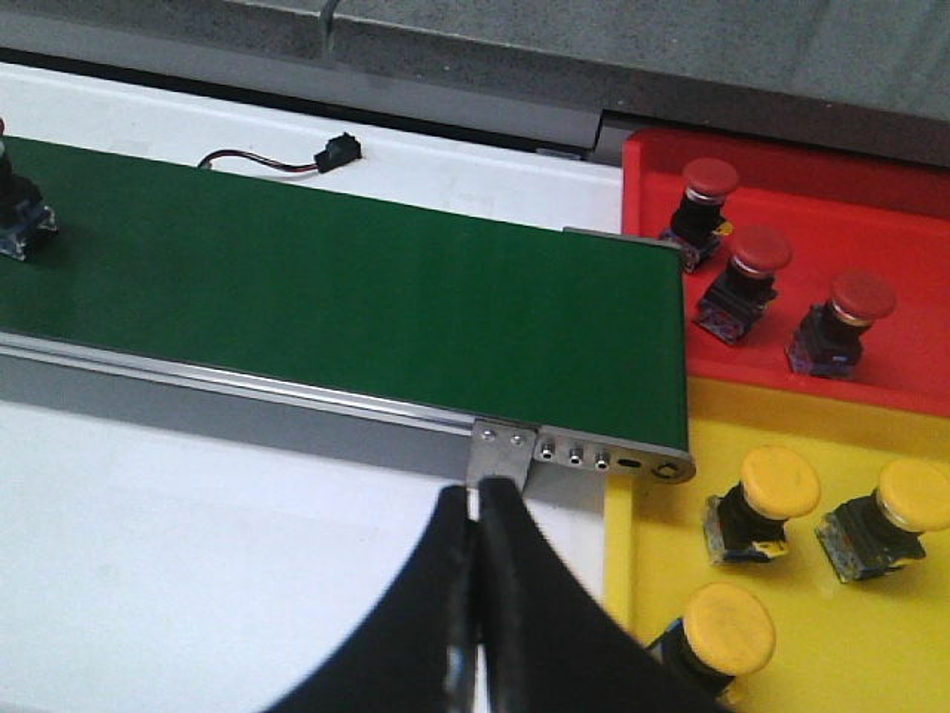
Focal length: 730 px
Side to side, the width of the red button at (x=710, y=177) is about 4 centimeters.
